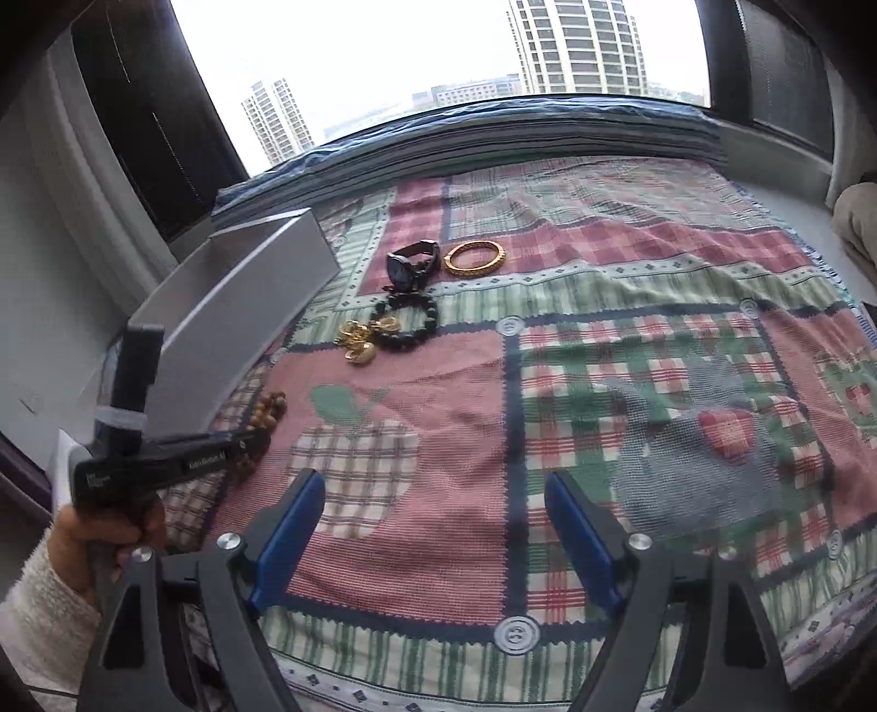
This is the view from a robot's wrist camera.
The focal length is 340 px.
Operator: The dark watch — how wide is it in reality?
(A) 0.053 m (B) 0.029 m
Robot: A
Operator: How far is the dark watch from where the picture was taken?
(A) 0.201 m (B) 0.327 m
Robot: B
